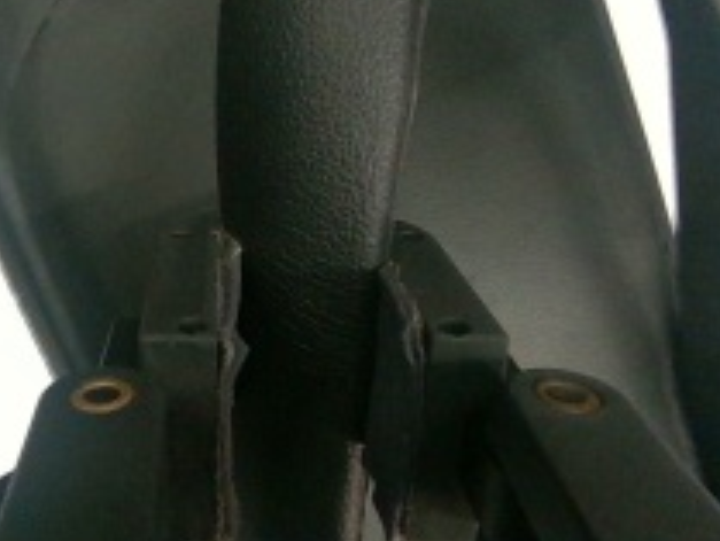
<question>Judging by depth only, is pixel (x=342, y=322) nearer to the viewer than pixel (x=1, y=456)? Answer yes or no.</question>
<answer>Yes.</answer>
<question>camera to pixel (x=332, y=273) distance pls
Give it in inches. Tell me briefly.</question>
<answer>Close to 3.8in.</answer>
<question>Say the depth of pixel (x=439, y=432). Give it in inches. Tell me briefly.</question>
<answer>The camera is 3.3in from pixel (x=439, y=432).</answer>
<question>So how far is pixel (x=401, y=12) from pixel (x=43, y=477) (inches)? Tell me briefly.</question>
<answer>They're about 2.7in apart.</answer>
<question>How far is pixel (x=184, y=325) from where the picture was taken (inches)? Tell me briefly.</question>
<answer>3.1in or so.</answer>
